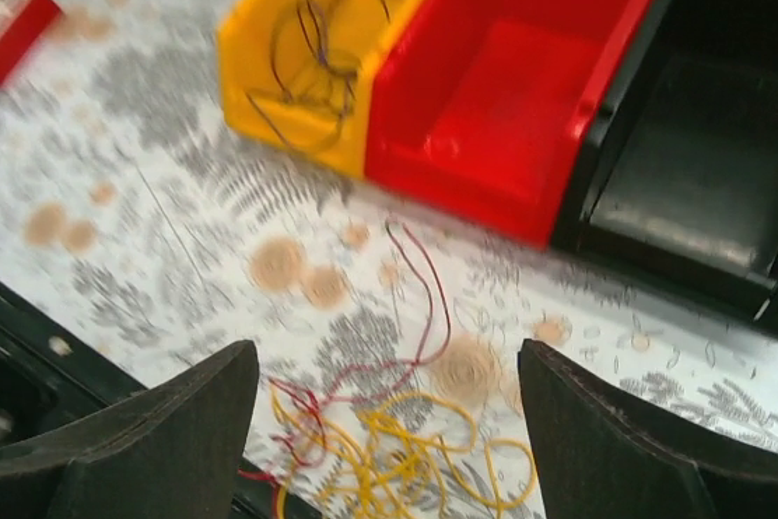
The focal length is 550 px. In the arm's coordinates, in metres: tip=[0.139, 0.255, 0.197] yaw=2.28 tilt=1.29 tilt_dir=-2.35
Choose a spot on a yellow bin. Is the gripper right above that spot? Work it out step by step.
Yellow bin: pixel (305, 41)
Spot straight below the gripper: (476, 441)
Error right in the picture ≈ -0.106 m
Error up in the picture ≈ 0.286 m
Picture right, in the arm's axes = (cos(yaw), sin(yaw)) = (cos(2.28), sin(2.28)) = (-0.651, 0.759)
Picture up, in the arm's axes = (-sin(yaw), cos(yaw)) = (-0.759, -0.651)
Move = error right * picture right + error up * picture up = -0.106 * (-0.651, 0.759) + 0.286 * (-0.759, -0.651) = (-0.148, -0.267) m
Target = tip + move = (0.139, 0.255) + (-0.148, -0.267) = (-0.009, -0.012) m
Distance to move = sqrt((-0.148)^2 + (-0.267)^2) = 0.305 m
Lined up (within 0.02 m)? 0.305 >= 0.02, so no
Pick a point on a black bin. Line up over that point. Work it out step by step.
Black bin: pixel (704, 190)
Spot straight below the gripper: (476, 441)
Error right in the picture ≈ 0.141 m
Error up in the picture ≈ 0.136 m
Picture right, in the arm's axes = (cos(yaw), sin(yaw)) = (cos(2.28), sin(2.28)) = (-0.651, 0.759)
Picture up, in the arm's axes = (-sin(yaw), cos(yaw)) = (-0.759, -0.651)
Move = error right * picture right + error up * picture up = 0.141 * (-0.651, 0.759) + 0.136 * (-0.759, -0.651) = (-0.195, 0.018) m
Target = tip + move = (0.139, 0.255) + (-0.195, 0.018) = (-0.056, 0.273) m
Distance to move = sqrt((-0.195)^2 + 0.018^2) = 0.196 m
Lined up before moving (within 0.02 m)? 0.196 >= 0.02, so no
